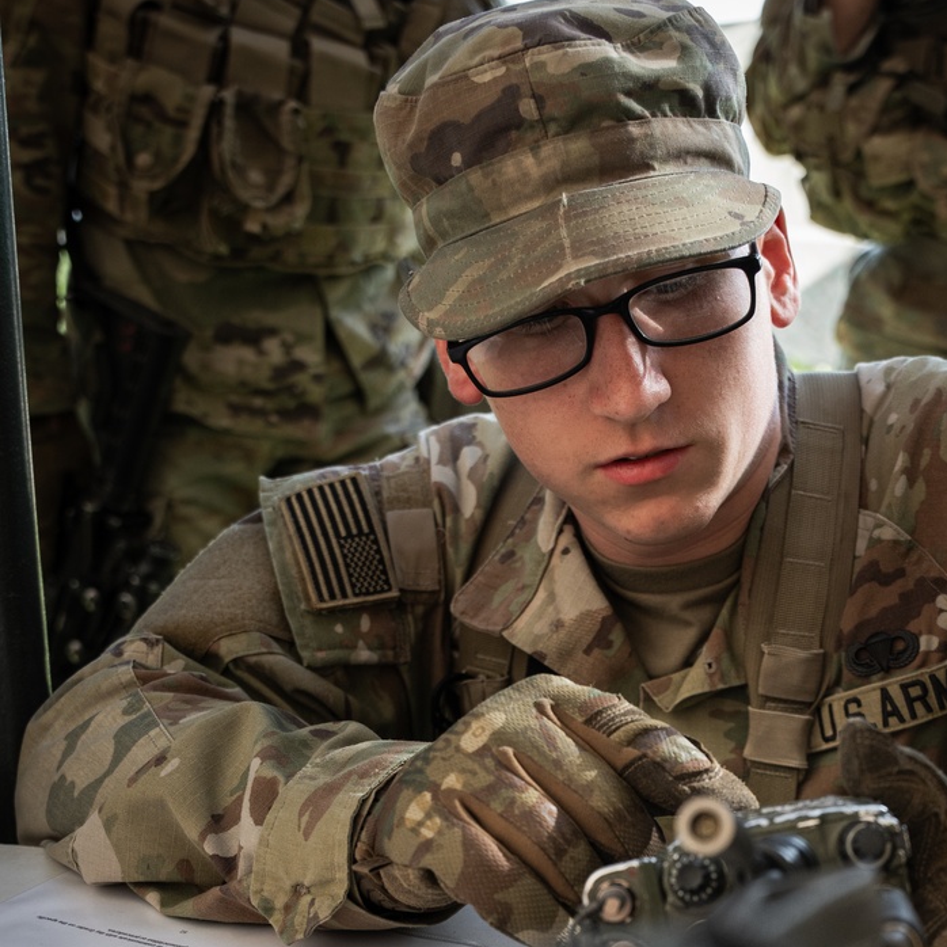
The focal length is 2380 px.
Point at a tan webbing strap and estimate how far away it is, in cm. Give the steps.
Pixel: (802, 584)
Edges: (765, 801), (836, 376)
Span in pixels = √((836 - 765)² + (801 - 376)²) = 431 px
Actual span ≈ 21.4 cm
Depth = focal length · actual span / span in pixels = 2380 · 21.4 / 431 = 118.2 cm
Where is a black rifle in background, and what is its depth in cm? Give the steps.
Pixel: (117, 491)
Edges: (87, 662), (137, 308)
Span in pixels = √((137 - 87)² + (662 - 308)²) = 358 px
Actual span ≈ 30.5 cm
Depth = focal length · actual span / span in pixels = 2380 · 30.5 / 358 = 202.8 cm
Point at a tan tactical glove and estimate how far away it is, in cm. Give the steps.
Pixel: (528, 807)
Edges: (354, 874), (699, 746)
Span in pixels = √((699 - 354)² + (874 - 746)²) = 368 px
Actual span ≈ 15.0 cm
Depth = focal length · actual span / span in pixels = 2380 · 15.0 / 368 = 97.0 cm
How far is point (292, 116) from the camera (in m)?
1.98
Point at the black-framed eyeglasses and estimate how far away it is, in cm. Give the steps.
Pixel: (639, 310)
Edges: (464, 369), (752, 282)
Span in pixels = √((752 - 464)² + (369 - 282)²) = 301 px
Actual span ≈ 13.8 cm
Depth = focal length · actual span / span in pixels = 2380 · 13.8 / 301 = 109.1 cm
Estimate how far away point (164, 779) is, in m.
1.10
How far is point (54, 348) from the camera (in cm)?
198.1
